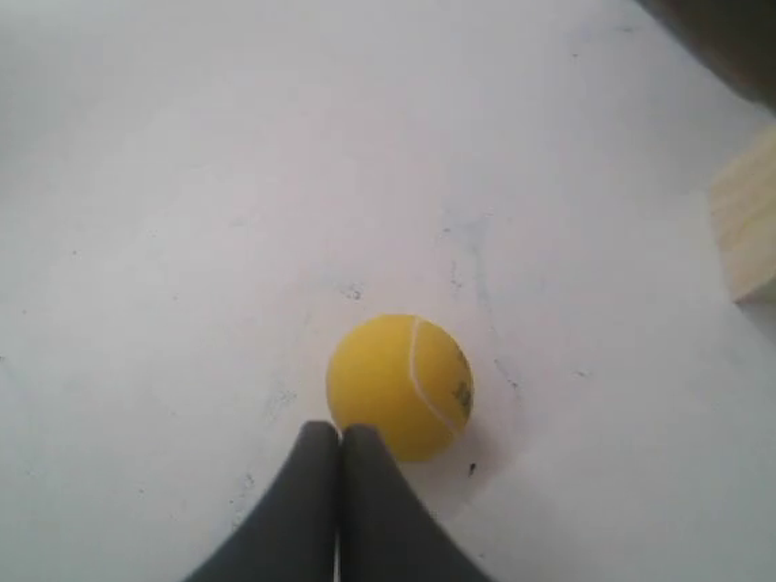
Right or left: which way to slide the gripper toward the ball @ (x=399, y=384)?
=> right
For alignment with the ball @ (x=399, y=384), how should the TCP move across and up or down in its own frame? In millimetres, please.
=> 24 right, 47 down
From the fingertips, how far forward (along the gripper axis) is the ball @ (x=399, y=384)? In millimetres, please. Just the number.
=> 122
